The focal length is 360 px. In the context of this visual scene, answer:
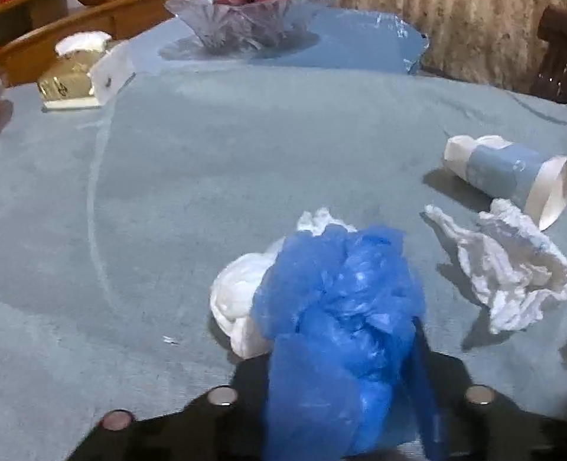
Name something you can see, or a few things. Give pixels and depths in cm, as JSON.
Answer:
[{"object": "crumpled blue plastic bag", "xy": [338, 322], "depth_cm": 9.3}, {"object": "white tissue wad", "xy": [238, 298], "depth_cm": 13.7}, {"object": "gold tissue box", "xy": [78, 80], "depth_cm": 35.6}]

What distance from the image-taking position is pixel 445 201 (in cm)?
21.9

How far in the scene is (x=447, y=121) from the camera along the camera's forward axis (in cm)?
29.3

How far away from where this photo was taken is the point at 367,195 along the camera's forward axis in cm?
22.8

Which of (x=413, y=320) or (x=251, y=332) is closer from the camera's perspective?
(x=413, y=320)

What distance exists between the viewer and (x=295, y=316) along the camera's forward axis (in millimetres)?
95

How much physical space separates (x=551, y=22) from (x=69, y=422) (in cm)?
131.7

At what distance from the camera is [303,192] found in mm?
233

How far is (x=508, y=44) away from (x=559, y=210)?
1.901 m

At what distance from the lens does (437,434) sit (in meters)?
0.062

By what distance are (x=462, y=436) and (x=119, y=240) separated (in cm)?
21.0

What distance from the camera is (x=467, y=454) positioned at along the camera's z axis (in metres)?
0.056

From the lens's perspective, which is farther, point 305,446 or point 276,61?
point 276,61

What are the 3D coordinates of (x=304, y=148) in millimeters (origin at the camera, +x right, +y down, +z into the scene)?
(15, -63, 273)

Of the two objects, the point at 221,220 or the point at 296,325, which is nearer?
the point at 296,325

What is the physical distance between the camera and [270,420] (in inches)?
2.93

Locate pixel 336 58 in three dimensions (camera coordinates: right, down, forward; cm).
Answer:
(6.7, -24.2, 46.6)

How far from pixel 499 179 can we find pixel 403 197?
0.064 m
